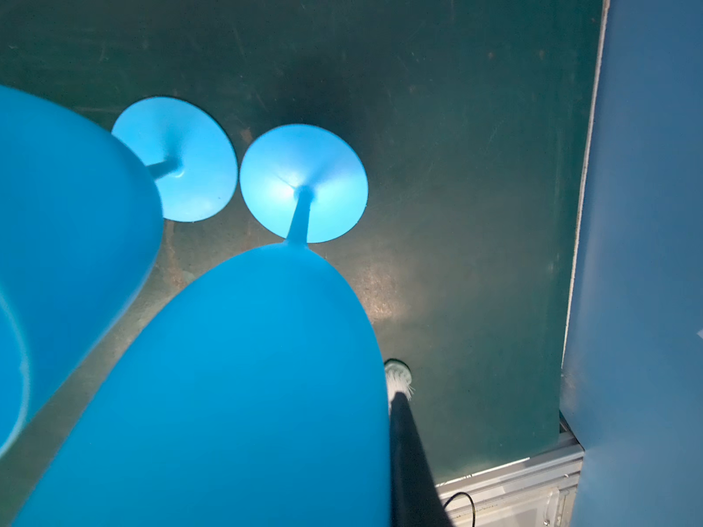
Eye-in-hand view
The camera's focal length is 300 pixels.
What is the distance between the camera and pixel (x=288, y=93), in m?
Maybe 0.190 m.
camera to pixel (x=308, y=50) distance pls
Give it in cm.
Looks like 18.0 cm.
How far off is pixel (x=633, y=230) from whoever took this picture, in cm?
The depth is 24.3 cm.
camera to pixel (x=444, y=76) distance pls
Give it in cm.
That's 18.9 cm.
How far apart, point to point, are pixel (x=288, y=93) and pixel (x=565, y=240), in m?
The distance is about 0.256 m.
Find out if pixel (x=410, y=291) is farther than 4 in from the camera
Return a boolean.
true
